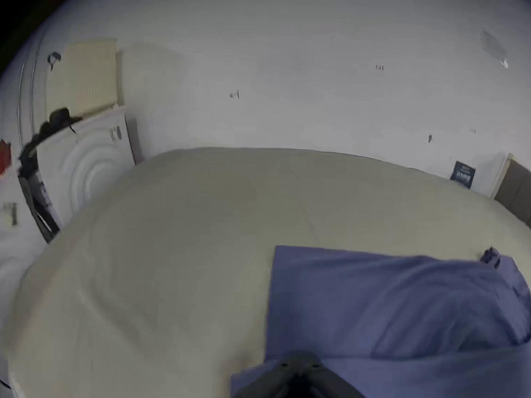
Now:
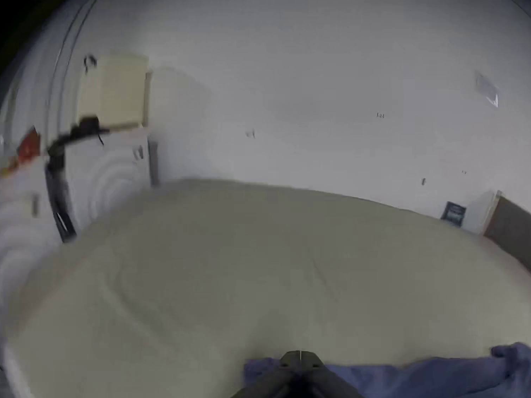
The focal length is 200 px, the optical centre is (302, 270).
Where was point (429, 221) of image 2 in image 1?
[436, 182]
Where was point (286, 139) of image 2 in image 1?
[274, 97]
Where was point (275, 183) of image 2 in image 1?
[265, 144]
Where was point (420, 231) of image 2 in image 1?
[429, 192]
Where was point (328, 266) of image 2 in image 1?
[322, 236]
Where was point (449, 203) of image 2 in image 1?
[458, 163]
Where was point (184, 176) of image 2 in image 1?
[168, 149]
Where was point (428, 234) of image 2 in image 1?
[438, 196]
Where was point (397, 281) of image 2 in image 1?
[406, 253]
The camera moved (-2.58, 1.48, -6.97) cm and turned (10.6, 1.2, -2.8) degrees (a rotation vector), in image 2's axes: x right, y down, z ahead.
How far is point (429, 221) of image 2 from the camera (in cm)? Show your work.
In image 1: (436, 182)
Lens distortion: too large to triangulate
Depth by eye ≈ 88.3 cm
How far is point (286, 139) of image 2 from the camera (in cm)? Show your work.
In image 1: (274, 97)
Lens distortion: too large to triangulate
Depth by eye ≈ 86.8 cm
